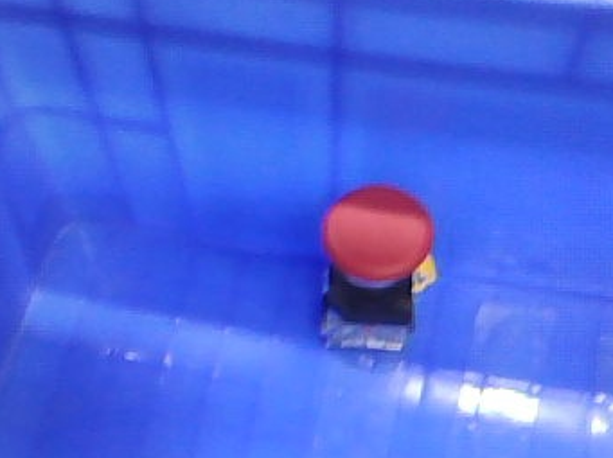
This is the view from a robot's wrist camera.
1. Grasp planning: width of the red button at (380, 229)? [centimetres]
It measures about 3.6 centimetres.
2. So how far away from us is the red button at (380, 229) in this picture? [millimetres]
The camera is 301 millimetres from the red button at (380, 229).
